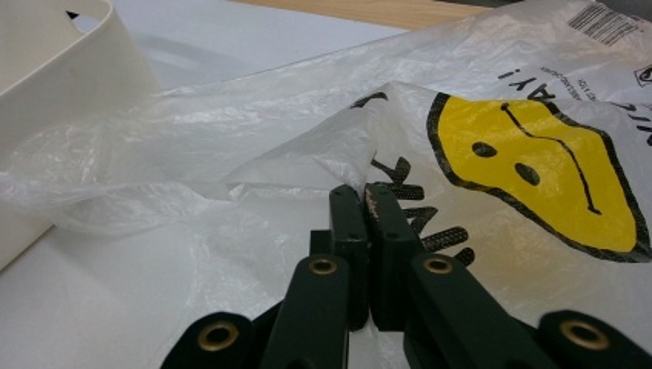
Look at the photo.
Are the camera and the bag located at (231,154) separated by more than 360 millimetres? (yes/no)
no
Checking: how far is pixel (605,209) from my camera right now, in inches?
Its depth is about 6.6 inches.
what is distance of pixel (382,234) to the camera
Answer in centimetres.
The camera is 7.7 centimetres from pixel (382,234).
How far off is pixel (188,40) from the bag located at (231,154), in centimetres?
Roughly 20.8 centimetres in a straight line.
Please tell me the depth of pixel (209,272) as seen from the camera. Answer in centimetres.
It's about 20.0 centimetres away.
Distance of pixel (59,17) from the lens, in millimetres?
About 307 millimetres.
